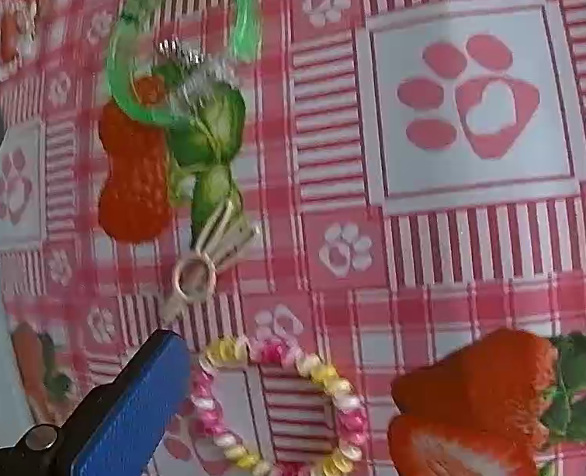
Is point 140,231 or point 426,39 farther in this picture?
point 140,231

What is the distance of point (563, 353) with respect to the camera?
137mm

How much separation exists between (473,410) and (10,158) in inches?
11.13

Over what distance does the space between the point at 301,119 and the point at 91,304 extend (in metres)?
0.140

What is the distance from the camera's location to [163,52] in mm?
193

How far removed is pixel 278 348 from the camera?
17.6 centimetres

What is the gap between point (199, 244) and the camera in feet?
0.631

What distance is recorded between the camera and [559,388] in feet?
0.451

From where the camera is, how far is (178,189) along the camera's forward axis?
199mm

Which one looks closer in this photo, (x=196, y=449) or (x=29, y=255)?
(x=196, y=449)

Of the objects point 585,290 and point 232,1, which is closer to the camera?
point 585,290

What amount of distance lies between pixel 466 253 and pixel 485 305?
0.062 ft

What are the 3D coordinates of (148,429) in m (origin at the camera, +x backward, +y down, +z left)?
(-0.095, 0.041, 0.033)

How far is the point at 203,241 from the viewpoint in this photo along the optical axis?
19.2cm

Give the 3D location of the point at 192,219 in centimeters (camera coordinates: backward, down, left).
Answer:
(-19.6, -0.7, 4.2)

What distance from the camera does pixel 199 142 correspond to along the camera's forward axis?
19.5cm

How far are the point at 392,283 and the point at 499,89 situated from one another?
76mm
